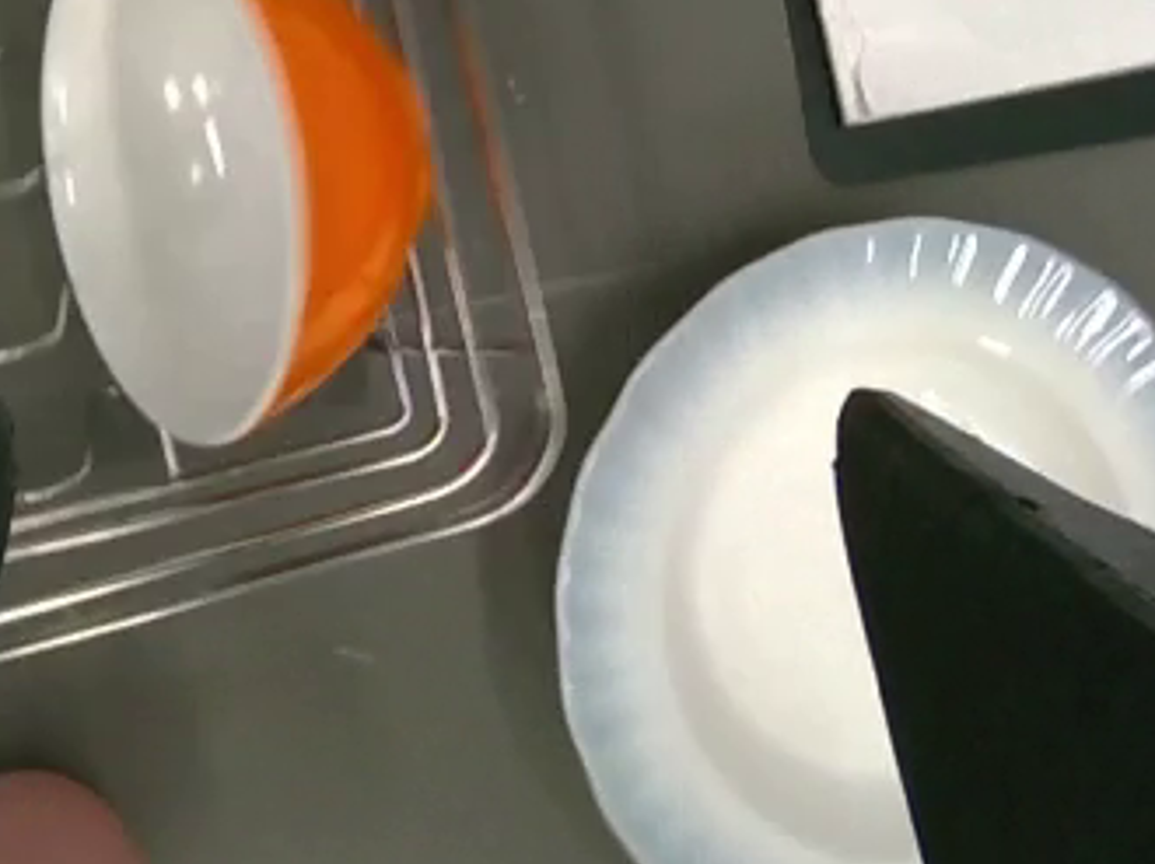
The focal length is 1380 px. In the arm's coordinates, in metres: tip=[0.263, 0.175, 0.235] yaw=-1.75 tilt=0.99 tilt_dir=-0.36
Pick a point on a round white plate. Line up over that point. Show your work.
Round white plate: at (719, 690)
Going straight down, the gripper lands at: (259, 387)
Offset right in the image ≈ 0.145 m
Offset up in the image ≈ -0.088 m
Image right, in the arm's axes = (cos(yaw), sin(yaw)) = (cos(-1.75), sin(-1.75)) = (-0.178, -0.984)
Image up, in the arm's axes = (-sin(yaw), cos(yaw)) = (0.984, -0.178)
Move = offset right × image right + offset up × image up = 0.145 × (-0.178, -0.984) + (-0.088) × (0.984, -0.178) = (-0.112, -0.127) m
Goal = tip + move = (0.263, 0.175) + (-0.112, -0.127) = (0.151, 0.048) m
Distance to move = √((-0.112)² + (-0.127)²) = 0.169 m
Lined up before moving (within 0.02 m)? 0.169 ≥ 0.02, so no
